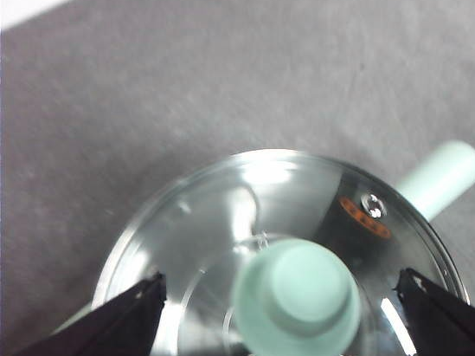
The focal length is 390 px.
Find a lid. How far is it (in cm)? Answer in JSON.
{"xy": [201, 230], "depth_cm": 19.6}
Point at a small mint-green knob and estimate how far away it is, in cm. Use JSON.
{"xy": [295, 295], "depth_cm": 13.1}
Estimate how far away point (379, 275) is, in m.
0.20
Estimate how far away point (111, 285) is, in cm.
16.4
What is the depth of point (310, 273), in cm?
13.4
